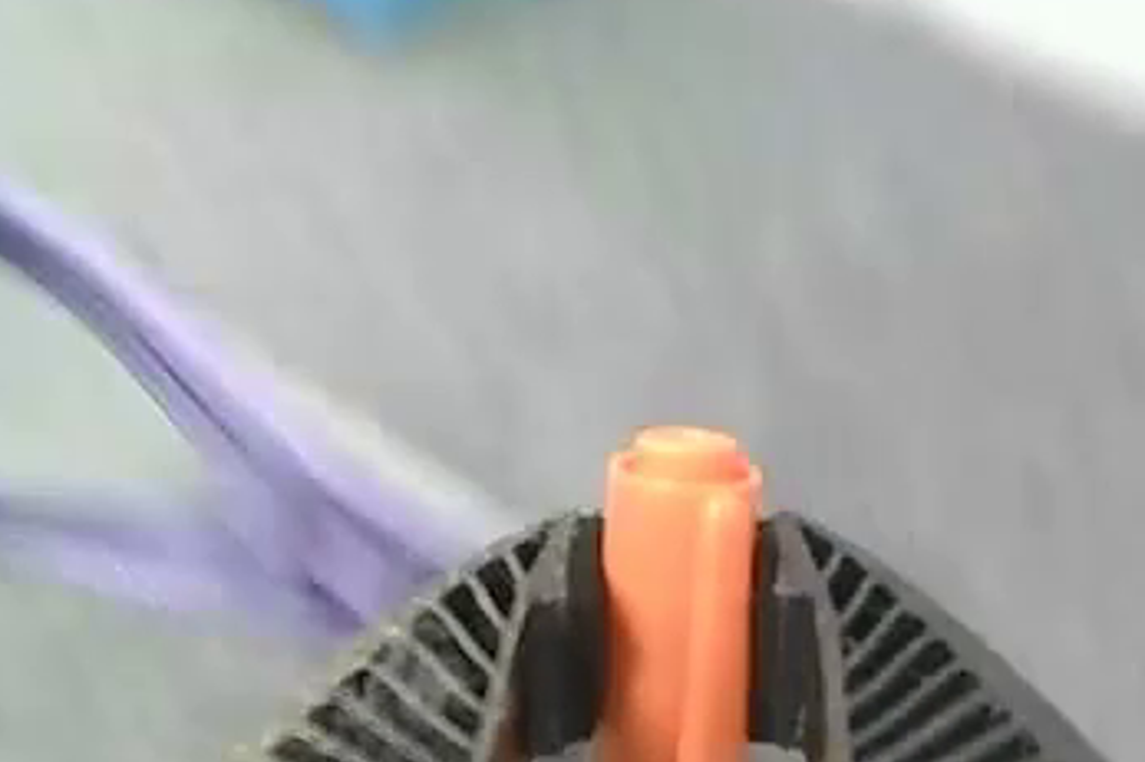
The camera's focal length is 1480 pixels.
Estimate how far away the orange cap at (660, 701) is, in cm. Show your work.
Physical size ≈ 1.2 cm
Endpoints: (605, 698), (747, 708)
Apparent size = √((747 − 605)² + (708 − 698)²) = 142 px
Depth = focal length × physical size / apparent size = 1480 × 1.2 / 142 = 12.5 cm
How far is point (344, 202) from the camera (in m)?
0.488
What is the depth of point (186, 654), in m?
0.366
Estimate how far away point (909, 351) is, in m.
0.450
